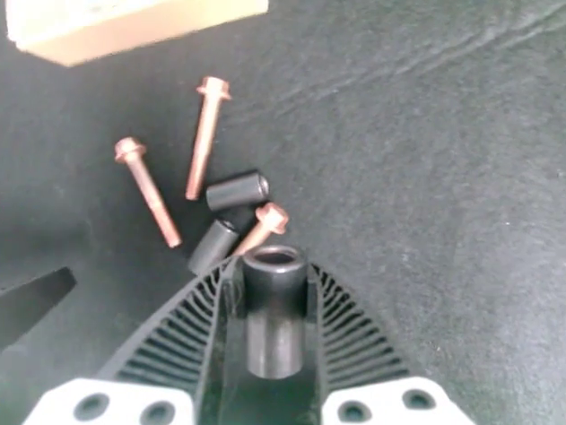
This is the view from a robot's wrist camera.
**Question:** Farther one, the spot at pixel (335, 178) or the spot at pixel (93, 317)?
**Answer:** the spot at pixel (93, 317)

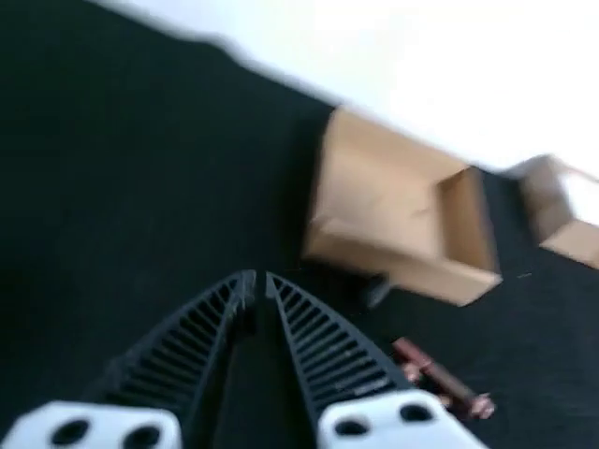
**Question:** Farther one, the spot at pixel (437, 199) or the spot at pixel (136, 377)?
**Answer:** the spot at pixel (437, 199)

